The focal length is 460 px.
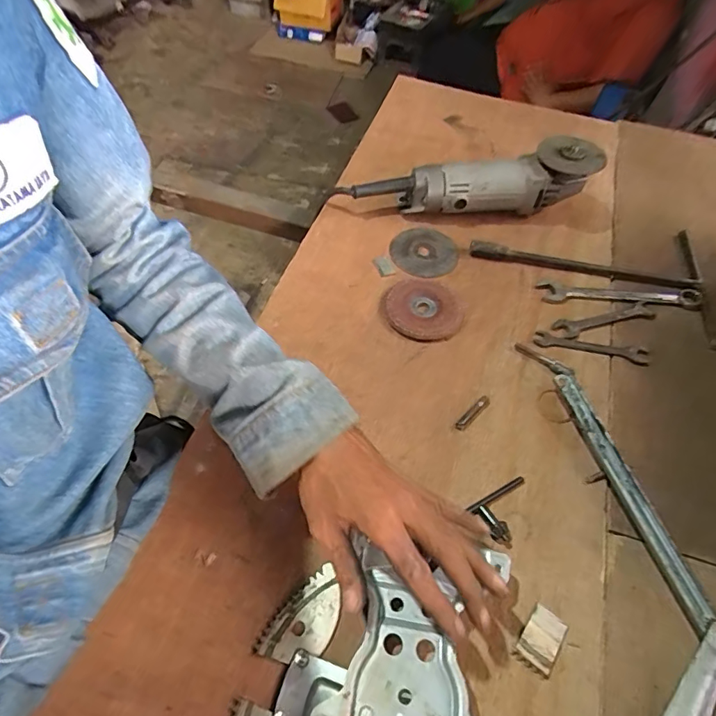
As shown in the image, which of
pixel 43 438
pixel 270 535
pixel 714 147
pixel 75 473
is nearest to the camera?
pixel 43 438

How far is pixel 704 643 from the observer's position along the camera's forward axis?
1.129ft

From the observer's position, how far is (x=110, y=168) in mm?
321

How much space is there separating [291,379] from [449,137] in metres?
0.569

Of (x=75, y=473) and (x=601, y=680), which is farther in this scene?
(x=601, y=680)

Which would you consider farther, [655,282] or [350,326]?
[655,282]

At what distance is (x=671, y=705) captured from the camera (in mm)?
325

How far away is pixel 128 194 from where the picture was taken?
0.336 meters

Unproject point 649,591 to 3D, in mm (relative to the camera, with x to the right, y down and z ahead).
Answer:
(241, 193, 379)

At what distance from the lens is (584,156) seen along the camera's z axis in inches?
23.09

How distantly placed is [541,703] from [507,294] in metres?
0.405

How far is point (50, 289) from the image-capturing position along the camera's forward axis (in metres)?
0.233

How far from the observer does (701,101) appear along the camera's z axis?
4.189 ft

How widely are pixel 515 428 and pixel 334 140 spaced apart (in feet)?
7.672

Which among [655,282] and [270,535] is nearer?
[270,535]

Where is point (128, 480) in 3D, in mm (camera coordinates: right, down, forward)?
(-193, 104, 384)

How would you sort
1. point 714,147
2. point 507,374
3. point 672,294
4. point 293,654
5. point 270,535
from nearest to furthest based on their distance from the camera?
point 293,654 < point 270,535 < point 507,374 < point 672,294 < point 714,147

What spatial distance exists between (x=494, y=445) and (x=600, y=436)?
0.100 meters

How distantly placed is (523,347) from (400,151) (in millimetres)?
381

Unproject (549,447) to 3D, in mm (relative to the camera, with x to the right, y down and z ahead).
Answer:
(189, 88, 454)

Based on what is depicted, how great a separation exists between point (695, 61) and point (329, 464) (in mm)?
1356

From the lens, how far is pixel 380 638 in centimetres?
33.6

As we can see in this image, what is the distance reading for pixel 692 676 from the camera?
1.087 feet
